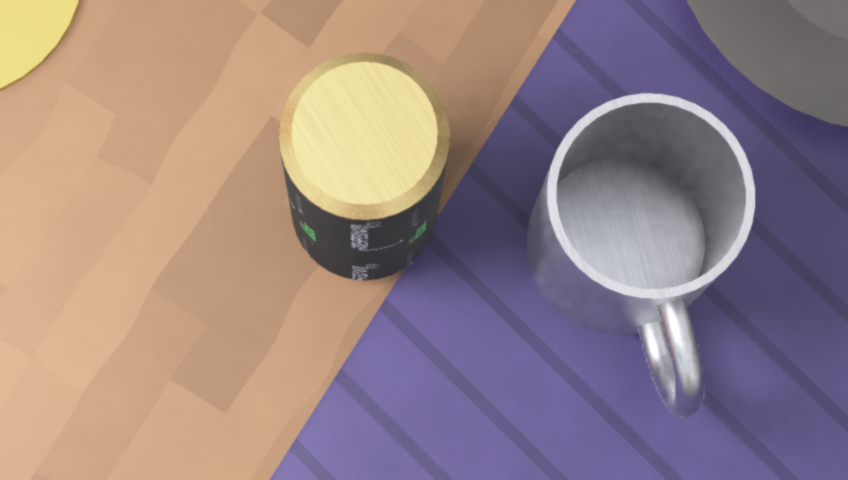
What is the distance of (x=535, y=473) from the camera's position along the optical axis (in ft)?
2.694

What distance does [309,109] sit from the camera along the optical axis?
704mm

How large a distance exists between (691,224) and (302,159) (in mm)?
191

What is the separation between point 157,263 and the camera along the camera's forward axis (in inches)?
32.66

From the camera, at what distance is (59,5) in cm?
84.1

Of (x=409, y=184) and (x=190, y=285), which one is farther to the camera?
(x=190, y=285)

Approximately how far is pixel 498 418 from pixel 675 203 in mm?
102

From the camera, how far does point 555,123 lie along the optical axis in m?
0.843

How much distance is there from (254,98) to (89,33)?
0.216 feet

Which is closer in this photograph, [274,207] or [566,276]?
[566,276]

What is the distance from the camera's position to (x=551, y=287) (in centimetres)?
80.6

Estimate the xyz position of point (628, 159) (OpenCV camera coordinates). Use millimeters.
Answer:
(75, -30, 837)

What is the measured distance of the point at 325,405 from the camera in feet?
2.701

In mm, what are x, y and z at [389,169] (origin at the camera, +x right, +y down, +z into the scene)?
(-11, -22, 701)

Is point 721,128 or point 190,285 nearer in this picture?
point 721,128

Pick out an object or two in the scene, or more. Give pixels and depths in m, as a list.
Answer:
- mug [643,229]: 0.833 m

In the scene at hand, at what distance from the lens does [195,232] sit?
2.729 ft

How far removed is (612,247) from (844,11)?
125mm
